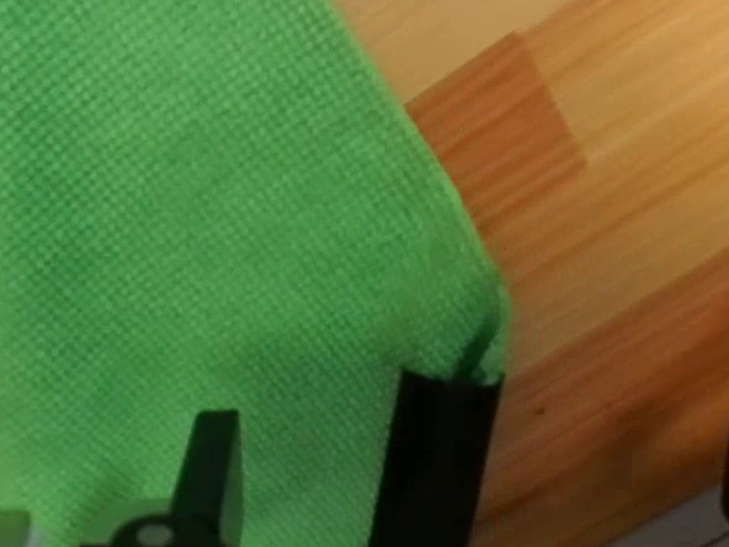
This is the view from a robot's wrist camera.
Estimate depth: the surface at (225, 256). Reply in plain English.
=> I'd say 0.180 m.
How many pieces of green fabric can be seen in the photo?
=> There is one piece of green fabric.
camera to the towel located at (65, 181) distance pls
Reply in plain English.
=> 0.174 m or so.
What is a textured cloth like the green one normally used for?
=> Wiping or drying things
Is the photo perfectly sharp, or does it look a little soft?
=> The photo looks a little soft and slightly blurry.
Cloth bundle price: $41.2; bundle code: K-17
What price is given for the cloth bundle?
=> $41.2
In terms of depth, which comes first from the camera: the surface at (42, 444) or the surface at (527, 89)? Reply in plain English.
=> The surface at (527, 89) is nearer.
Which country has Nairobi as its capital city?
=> Kenya
